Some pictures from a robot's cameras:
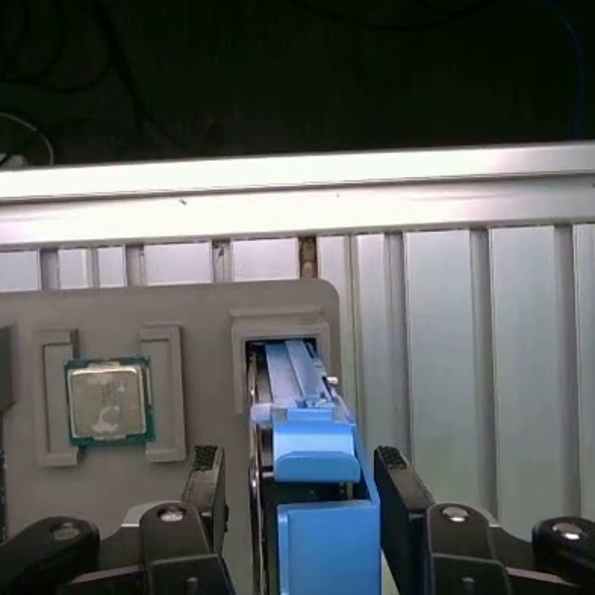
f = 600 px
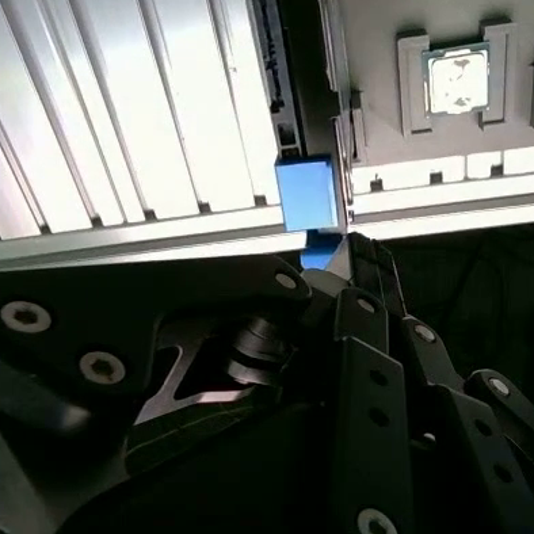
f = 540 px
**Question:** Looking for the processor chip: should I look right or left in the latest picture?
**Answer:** right

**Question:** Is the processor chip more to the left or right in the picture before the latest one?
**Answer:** left

